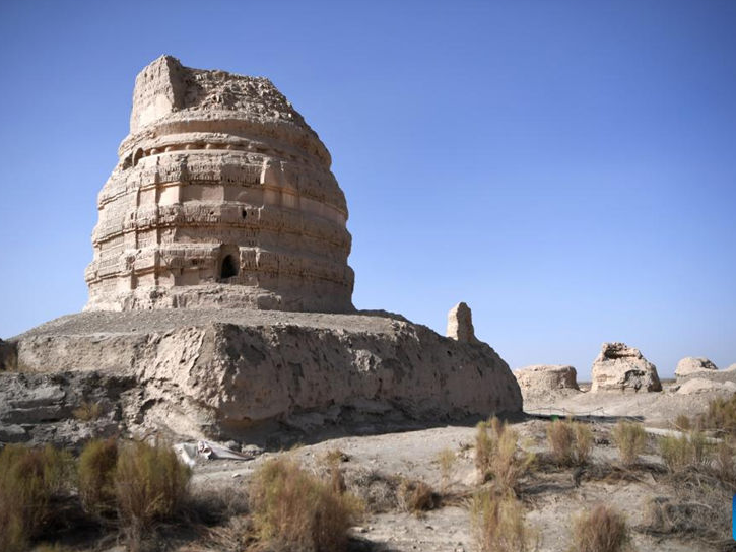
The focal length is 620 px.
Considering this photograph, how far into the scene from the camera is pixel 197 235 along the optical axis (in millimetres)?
12489

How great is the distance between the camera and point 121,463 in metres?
5.49

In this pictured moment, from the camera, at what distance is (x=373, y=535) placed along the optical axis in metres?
5.64

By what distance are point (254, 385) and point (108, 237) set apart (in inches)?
264

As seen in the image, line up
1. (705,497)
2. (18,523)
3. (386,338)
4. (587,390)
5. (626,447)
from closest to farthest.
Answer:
1. (18,523)
2. (705,497)
3. (626,447)
4. (386,338)
5. (587,390)

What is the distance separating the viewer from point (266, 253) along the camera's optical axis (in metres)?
12.5

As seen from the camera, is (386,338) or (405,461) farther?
(386,338)

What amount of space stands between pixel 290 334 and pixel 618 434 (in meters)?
5.05

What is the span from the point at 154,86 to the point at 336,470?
35.7ft

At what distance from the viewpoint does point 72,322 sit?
1123 centimetres

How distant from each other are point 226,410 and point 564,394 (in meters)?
20.0

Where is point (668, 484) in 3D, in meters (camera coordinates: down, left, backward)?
(2.29, -3.30, -6.80)

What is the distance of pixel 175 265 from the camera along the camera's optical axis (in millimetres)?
12228

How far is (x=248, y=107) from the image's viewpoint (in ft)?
46.1

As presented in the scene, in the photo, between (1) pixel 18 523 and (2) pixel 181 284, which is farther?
(2) pixel 181 284

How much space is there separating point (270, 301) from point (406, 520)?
670cm

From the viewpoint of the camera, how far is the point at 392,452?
850 centimetres

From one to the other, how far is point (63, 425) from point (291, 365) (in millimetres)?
3261

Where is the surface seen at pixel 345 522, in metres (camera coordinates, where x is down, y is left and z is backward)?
(2.06, 0.19, -5.19)

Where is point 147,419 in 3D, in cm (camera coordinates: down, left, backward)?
(207, 317, -891)

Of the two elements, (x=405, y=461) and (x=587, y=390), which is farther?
(x=587, y=390)

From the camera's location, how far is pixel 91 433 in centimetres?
838

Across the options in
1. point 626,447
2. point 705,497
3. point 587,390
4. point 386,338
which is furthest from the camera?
point 587,390
